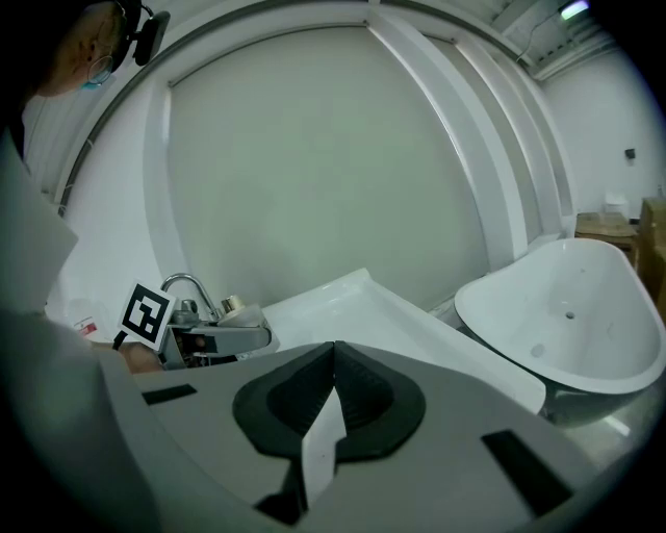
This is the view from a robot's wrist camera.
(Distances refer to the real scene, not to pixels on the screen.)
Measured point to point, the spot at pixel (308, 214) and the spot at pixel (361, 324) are 484 mm apart.
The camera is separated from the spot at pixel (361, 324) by 322 mm.
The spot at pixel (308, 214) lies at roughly 631 mm from the camera.
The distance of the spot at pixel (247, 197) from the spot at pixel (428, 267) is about 902 mm.
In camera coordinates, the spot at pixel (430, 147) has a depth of 647 mm.
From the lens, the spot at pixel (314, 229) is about 640 mm away.
